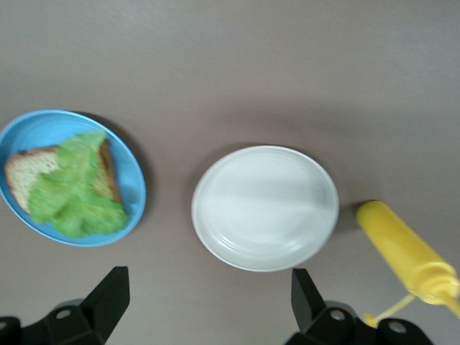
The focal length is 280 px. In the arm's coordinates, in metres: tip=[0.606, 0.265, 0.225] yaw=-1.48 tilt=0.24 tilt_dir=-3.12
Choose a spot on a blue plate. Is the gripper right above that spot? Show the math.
Blue plate: pixel (40, 129)
Going straight down, the gripper lands at: (224, 163)
Gap right in the image: about -0.238 m
Gap up in the image: about 0.045 m
Image right, in the arm's axes = (cos(yaw), sin(yaw)) = (cos(-1.48), sin(-1.48)) = (0.091, -0.996)
Image up, in the arm's axes = (-sin(yaw), cos(yaw)) = (0.996, 0.091)
Move = gap right * image right + gap up * image up = -0.238 * (0.091, -0.996) + 0.045 * (0.996, 0.091) = (0.023, 0.241) m
Goal = tip + move = (0.606, 0.265) + (0.023, 0.241) = (0.629, 0.506) m
Length of the move = sqrt(0.023^2 + 0.241^2) = 0.242 m
Lined up (within 0.02 m)? 0.242 >= 0.02, so no
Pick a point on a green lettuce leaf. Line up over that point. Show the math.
Green lettuce leaf: pixel (65, 200)
Going straight down, the gripper lands at: (224, 163)
Gap right in the image: about -0.210 m
Gap up in the image: about -0.045 m
Image right, in the arm's axes = (cos(yaw), sin(yaw)) = (cos(-1.48), sin(-1.48)) = (0.091, -0.996)
Image up, in the arm's axes = (-sin(yaw), cos(yaw)) = (0.996, 0.091)
Move = gap right * image right + gap up * image up = -0.210 * (0.091, -0.996) + (-0.045) * (0.996, 0.091) = (-0.064, 0.205) m
Goal = tip + move = (0.606, 0.265) + (-0.064, 0.205) = (0.542, 0.470) m
Length of the move = sqrt((-0.064)^2 + 0.205^2) = 0.215 m
Lined up to begin with (within 0.02 m)? 0.215 >= 0.02, so no
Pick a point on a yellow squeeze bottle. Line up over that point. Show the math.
Yellow squeeze bottle: pixel (430, 279)
Going straight down, the gripper lands at: (224, 163)
Gap right in the image: about 0.207 m
Gap up in the image: about -0.083 m
Image right, in the arm's axes = (cos(yaw), sin(yaw)) = (cos(-1.48), sin(-1.48)) = (0.091, -0.996)
Image up, in the arm's axes = (-sin(yaw), cos(yaw)) = (0.996, 0.091)
Move = gap right * image right + gap up * image up = 0.207 * (0.091, -0.996) + (-0.083) * (0.996, 0.091) = (-0.064, -0.214) m
Goal = tip + move = (0.606, 0.265) + (-0.064, -0.214) = (0.542, 0.051) m
Length of the move = sqrt((-0.064)^2 + (-0.214)^2) = 0.223 m
Lined up to begin with (within 0.02 m)? 0.223 >= 0.02, so no
